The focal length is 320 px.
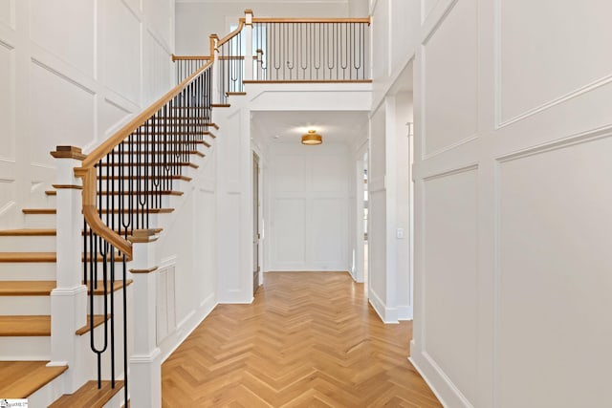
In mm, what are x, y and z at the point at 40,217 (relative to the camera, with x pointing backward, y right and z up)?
(-2803, -2321, -117)

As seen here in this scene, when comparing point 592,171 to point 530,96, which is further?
point 530,96

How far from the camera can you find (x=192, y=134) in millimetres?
3846

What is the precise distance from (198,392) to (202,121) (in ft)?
10.2

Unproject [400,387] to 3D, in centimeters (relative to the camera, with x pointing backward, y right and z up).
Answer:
(-245, 72, -140)

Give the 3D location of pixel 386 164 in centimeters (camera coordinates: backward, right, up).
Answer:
(-379, 96, 46)

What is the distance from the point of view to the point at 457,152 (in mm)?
1997

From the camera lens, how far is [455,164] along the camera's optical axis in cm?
202

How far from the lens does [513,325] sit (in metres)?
1.46

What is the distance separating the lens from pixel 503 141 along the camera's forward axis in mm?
1513

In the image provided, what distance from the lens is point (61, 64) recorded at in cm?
319

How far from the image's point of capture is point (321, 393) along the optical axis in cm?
237

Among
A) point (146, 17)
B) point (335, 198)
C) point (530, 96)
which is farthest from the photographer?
point (335, 198)

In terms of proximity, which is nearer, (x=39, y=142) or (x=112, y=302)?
(x=112, y=302)

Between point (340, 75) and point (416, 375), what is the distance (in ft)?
20.2

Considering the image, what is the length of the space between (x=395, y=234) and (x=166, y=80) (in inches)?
188

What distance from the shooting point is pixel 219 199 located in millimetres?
4625

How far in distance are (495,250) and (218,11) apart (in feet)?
24.9

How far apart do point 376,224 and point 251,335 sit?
2116 millimetres

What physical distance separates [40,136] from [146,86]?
2293 millimetres

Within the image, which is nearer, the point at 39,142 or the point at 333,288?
the point at 39,142

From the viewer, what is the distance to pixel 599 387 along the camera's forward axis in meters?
1.03

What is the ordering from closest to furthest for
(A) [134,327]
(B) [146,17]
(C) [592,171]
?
(C) [592,171], (A) [134,327], (B) [146,17]
